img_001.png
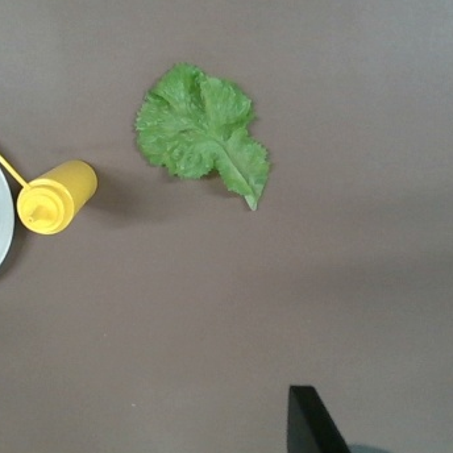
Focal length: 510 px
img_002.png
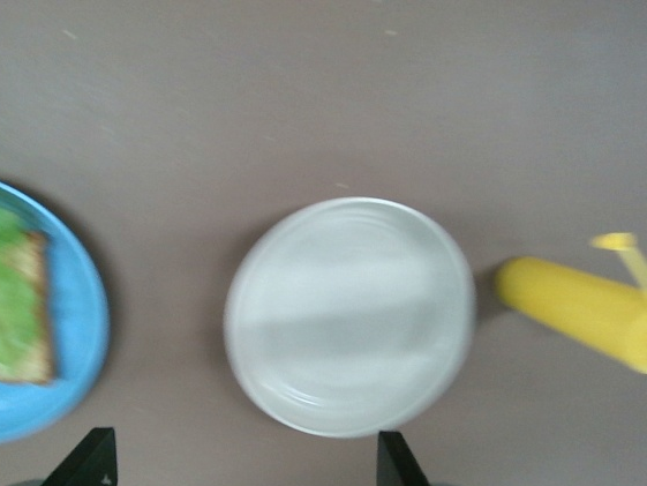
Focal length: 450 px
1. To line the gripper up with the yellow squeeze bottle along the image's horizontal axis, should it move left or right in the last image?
right
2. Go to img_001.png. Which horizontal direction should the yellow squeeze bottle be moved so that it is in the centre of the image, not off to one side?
right
